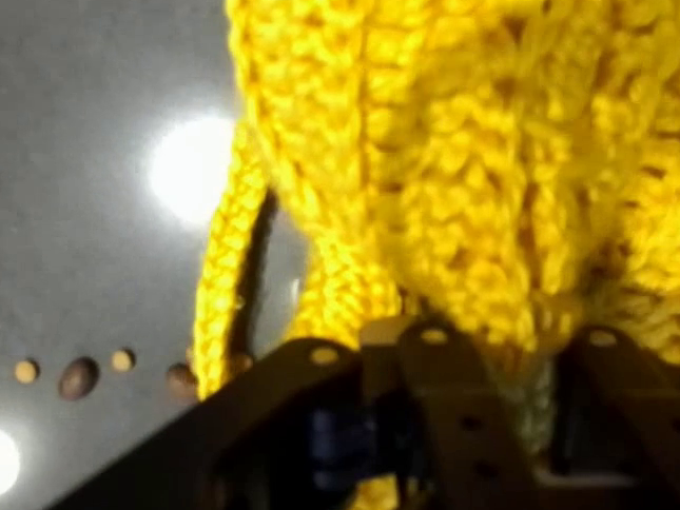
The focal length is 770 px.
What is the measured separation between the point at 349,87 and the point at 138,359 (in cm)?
11.6

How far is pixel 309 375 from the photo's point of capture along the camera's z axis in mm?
115

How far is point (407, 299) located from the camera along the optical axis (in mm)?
135

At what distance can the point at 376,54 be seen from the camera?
125mm

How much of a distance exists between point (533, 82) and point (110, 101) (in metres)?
0.120

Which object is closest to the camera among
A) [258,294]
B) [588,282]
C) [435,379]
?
[435,379]

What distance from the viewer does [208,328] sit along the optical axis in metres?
0.194

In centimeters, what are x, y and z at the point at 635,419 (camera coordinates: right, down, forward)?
(3.8, 2.1, 10.0)

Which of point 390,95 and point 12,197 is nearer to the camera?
point 390,95

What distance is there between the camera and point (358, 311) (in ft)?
0.464

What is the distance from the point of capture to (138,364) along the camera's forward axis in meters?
0.210

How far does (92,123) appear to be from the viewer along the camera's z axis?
7.94 inches

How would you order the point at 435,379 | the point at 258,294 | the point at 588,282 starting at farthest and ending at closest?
the point at 258,294, the point at 588,282, the point at 435,379

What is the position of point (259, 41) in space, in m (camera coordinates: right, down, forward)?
(-0.014, -0.036, 0.131)

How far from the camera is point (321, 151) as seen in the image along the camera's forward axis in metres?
0.129

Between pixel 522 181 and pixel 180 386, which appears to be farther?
pixel 180 386

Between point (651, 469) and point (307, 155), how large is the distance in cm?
7.1

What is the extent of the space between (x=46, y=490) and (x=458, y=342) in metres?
0.149

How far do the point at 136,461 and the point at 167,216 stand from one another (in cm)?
11.2

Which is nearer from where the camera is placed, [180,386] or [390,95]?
[390,95]

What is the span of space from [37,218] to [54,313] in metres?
0.026

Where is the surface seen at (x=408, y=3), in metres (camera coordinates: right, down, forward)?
(0.011, -0.040, 0.123)

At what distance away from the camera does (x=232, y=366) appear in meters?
0.201
